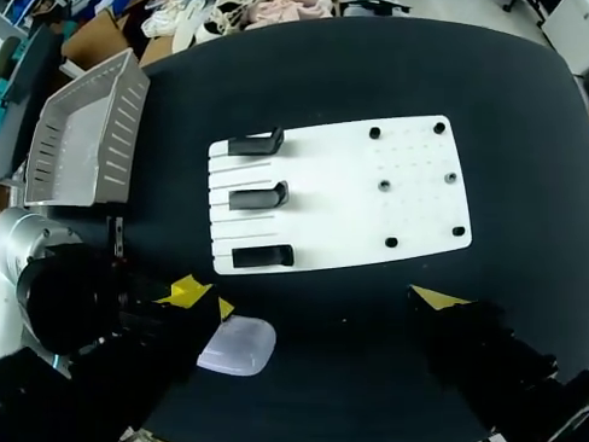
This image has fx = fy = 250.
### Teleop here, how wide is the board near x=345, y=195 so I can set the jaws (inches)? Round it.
6 in

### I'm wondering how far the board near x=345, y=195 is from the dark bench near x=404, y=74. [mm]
184 mm

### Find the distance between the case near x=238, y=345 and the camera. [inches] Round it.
5 in

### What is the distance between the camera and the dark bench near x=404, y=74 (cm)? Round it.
30 cm

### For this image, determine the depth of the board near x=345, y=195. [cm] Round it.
27 cm

